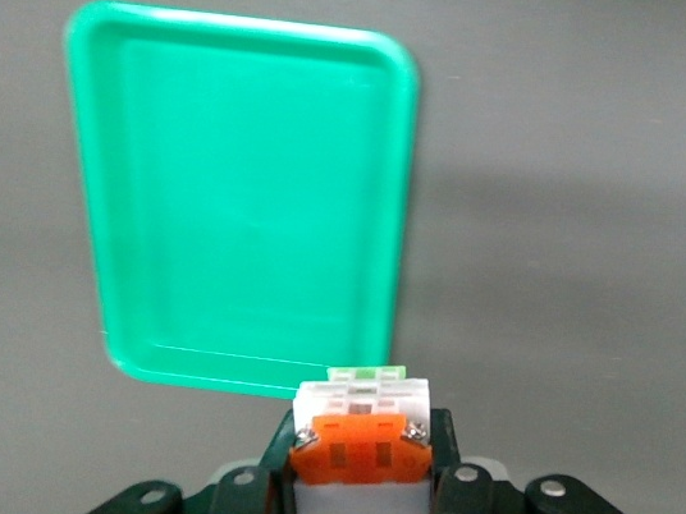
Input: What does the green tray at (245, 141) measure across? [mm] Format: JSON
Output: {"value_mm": 266}
